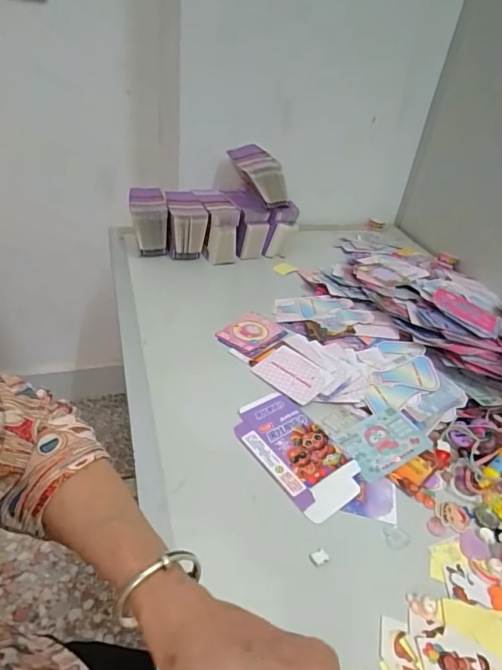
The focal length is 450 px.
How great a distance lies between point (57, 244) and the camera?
129.1cm

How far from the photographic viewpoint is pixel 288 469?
448mm

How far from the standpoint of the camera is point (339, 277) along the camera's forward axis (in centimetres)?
75.3

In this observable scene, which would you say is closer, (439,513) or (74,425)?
(74,425)

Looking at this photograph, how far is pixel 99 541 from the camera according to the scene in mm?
261

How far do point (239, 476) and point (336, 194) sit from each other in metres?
1.055

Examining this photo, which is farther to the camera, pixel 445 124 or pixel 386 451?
pixel 445 124

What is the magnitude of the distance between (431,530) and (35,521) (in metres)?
0.340

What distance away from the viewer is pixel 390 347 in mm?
596

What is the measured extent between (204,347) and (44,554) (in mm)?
715

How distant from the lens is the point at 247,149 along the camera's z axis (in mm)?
810

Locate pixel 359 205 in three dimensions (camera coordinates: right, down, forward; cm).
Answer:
(32.7, -38.9, 133.9)

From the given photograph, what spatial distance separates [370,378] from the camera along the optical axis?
0.552 m

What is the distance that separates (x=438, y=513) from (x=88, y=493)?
32.8cm

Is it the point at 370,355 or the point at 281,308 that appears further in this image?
the point at 281,308

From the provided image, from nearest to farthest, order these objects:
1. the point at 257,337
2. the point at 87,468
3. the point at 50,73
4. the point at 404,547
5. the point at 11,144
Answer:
the point at 87,468, the point at 404,547, the point at 257,337, the point at 50,73, the point at 11,144

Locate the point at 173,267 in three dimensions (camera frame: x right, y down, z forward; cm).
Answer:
(-13.7, -11.9, 78.7)

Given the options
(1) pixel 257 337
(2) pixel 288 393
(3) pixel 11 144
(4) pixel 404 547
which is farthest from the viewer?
(3) pixel 11 144

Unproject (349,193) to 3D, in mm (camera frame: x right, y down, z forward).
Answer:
(287, -411, 1292)

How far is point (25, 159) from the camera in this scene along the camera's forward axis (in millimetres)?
1125

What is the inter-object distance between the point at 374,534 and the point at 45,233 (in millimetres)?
1200

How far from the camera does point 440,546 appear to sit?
403mm

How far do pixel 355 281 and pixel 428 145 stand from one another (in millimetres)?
558
